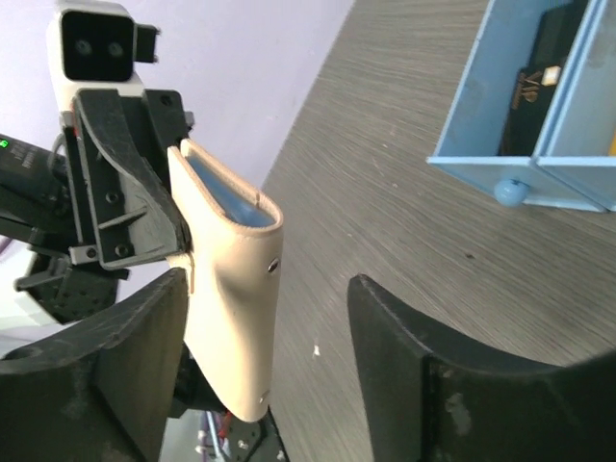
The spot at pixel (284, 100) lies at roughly 70.9 cm from the camera.
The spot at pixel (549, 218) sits 28.5 cm from the camera.
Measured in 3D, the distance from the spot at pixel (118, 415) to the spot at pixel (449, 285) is 29.0 cm.
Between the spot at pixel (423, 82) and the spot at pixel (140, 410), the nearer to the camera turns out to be the spot at pixel (140, 410).
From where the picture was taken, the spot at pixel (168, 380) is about 12.0 cm away.
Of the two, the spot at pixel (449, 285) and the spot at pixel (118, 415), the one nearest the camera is the spot at pixel (118, 415).
